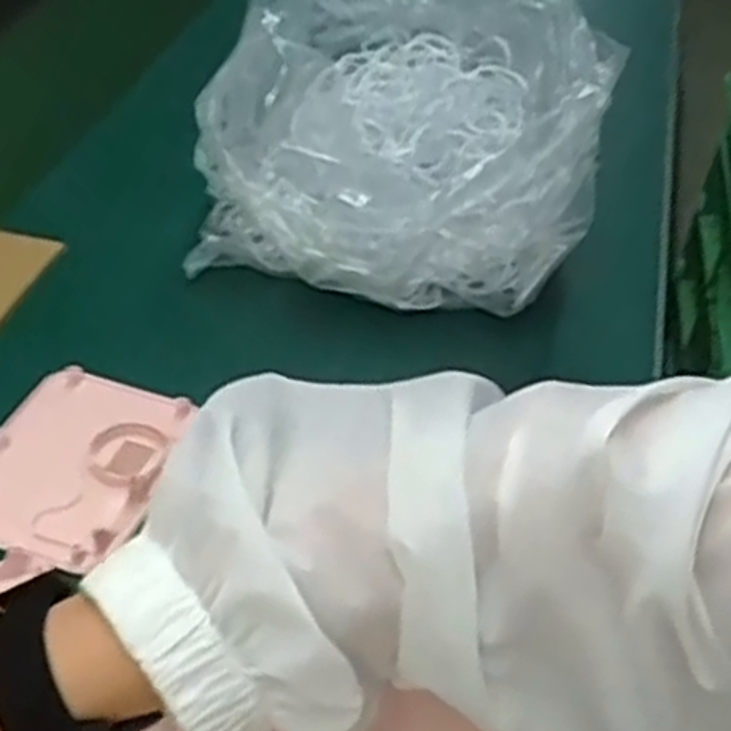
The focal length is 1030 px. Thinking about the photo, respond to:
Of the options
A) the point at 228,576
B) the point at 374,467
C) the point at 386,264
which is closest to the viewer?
the point at 228,576

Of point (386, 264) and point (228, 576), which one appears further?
point (386, 264)

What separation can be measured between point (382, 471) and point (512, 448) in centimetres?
4.2

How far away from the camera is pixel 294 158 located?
612mm

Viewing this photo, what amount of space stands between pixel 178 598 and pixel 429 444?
9.4 cm

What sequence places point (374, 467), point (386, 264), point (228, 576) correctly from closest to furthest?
point (228, 576)
point (374, 467)
point (386, 264)

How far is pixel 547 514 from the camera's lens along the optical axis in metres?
0.296

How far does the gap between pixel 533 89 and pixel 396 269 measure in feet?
0.459

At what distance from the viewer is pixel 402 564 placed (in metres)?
0.302

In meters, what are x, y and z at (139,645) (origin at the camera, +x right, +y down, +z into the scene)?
(-0.068, 0.084, 0.300)

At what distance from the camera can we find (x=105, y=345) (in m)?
0.819

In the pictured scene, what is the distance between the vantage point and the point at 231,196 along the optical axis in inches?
24.12

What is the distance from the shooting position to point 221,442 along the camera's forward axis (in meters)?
0.309

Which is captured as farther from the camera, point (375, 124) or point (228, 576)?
point (375, 124)

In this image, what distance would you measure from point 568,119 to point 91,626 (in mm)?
440

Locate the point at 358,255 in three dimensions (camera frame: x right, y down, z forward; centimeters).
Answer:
(-0.4, -6.2, 59.1)

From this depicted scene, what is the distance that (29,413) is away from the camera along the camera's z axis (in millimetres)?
551

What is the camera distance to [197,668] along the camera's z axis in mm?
303

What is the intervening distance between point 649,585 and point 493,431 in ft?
0.232

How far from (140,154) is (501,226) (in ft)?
3.095

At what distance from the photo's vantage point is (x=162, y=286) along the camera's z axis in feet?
2.683

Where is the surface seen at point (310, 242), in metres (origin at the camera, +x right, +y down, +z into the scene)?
(-0.032, -0.071, 0.605)

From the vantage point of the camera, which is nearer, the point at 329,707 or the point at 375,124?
the point at 329,707
